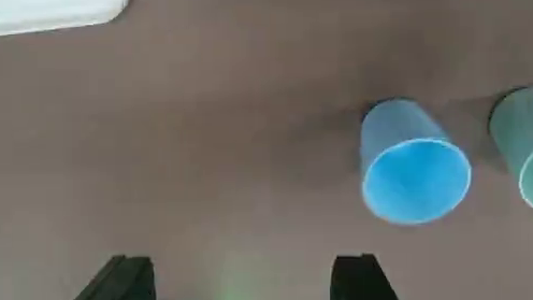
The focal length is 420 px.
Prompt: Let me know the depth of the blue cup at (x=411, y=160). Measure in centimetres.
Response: approx. 36.5 centimetres

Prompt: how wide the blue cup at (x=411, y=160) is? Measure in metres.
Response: approx. 0.076 metres

